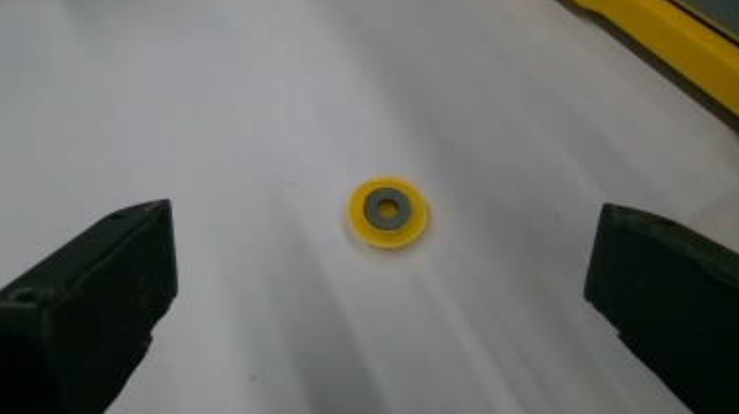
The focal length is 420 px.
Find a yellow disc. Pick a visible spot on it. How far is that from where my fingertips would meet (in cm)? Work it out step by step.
Where the fingertips would meet: at (371, 206), depth: about 11.2 cm
Yellow disc: at (385, 238), depth: about 15.4 cm
Forward = object depth - fingertip depth = 15.4 - 11.2 = 4.2 cm
Right of the fingertips: about 0.9 cm
Down from the fingertips: about 1.4 cm
Straight-line distance = sqrt(forward^2 + right^2 + down^2) = sqrt(4.2^2 + 0.9^2 + 1.4^2) = 4.5 cm
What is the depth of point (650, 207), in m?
0.159
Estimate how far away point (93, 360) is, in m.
0.063
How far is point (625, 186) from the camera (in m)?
0.165
